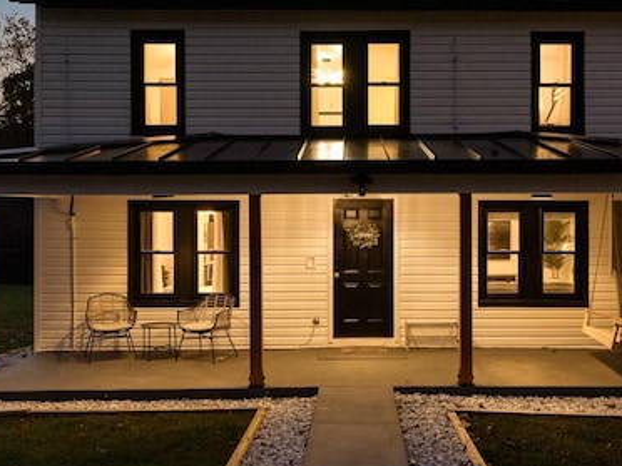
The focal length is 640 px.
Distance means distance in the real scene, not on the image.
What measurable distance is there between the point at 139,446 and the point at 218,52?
21.1 feet

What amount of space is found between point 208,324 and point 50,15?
18.4ft

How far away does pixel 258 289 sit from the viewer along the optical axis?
8134 mm

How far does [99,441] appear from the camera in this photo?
6.72 m

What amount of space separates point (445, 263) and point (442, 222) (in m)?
0.65

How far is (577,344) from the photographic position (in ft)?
33.4

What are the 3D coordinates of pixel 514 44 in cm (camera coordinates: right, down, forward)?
(331, -308, 1024)

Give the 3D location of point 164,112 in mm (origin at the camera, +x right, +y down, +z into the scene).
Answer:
(-2375, -1971, 10679)

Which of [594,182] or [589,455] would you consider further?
[594,182]

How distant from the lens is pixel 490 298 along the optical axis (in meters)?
10.3

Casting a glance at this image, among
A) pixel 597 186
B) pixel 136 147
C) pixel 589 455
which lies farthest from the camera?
pixel 136 147

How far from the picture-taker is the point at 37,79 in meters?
10.6

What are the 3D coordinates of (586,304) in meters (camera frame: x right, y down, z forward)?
(4.42, 1.15, 10.11)

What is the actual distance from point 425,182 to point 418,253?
96.3 inches

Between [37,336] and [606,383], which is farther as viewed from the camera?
[37,336]

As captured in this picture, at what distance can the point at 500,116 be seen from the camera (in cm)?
1028

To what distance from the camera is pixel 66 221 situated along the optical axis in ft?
34.4

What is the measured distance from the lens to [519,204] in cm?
1018

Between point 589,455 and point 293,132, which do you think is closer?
point 589,455

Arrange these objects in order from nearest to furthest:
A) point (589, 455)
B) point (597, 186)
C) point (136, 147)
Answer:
point (589, 455) < point (597, 186) < point (136, 147)

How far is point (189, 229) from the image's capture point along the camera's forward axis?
10.4 meters

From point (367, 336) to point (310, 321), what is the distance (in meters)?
0.95

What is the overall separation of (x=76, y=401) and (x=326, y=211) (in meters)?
4.52
